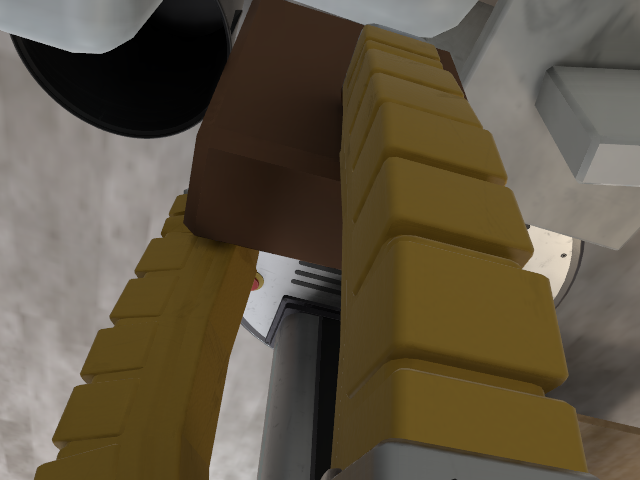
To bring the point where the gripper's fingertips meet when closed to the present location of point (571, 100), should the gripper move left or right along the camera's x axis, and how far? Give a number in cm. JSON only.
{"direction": "right", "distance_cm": 13.7}

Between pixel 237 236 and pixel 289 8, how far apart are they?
0.085 m

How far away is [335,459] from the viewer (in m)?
0.060

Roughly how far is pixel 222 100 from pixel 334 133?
0.082 ft

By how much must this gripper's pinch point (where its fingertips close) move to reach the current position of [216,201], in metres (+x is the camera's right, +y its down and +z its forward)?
(-0.027, 0.005, -0.027)

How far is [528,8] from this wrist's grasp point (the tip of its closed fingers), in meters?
0.242

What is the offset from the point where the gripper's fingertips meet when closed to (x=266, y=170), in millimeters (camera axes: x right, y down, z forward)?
(-16, -1, -33)

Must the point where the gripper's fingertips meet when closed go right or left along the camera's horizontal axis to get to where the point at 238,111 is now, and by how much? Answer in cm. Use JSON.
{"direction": "left", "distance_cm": 2.2}

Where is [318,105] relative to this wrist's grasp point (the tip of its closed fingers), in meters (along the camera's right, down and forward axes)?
(-0.005, -0.019, -0.017)

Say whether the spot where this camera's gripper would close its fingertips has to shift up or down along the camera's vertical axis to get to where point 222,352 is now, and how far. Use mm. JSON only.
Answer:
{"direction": "down", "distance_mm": 37}

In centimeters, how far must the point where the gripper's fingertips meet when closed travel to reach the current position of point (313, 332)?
71.3

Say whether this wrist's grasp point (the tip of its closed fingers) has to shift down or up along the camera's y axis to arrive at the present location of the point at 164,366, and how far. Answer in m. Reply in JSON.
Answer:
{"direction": "down", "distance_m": 0.037}

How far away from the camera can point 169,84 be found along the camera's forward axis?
73.0 cm

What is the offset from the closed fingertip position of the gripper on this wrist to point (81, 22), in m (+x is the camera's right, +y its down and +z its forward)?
(-0.082, -0.057, 0.030)

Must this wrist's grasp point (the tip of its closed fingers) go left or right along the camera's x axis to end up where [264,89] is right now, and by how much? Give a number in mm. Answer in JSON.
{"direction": "left", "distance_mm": 18}

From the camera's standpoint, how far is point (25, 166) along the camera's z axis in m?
1.015

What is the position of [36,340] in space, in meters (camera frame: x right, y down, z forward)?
(-0.739, 0.262, 1.382)

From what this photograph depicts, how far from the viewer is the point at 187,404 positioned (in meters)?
0.093

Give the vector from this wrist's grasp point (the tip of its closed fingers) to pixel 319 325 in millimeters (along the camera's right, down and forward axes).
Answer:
(-6, 150, 707)

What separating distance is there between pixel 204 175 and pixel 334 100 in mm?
39
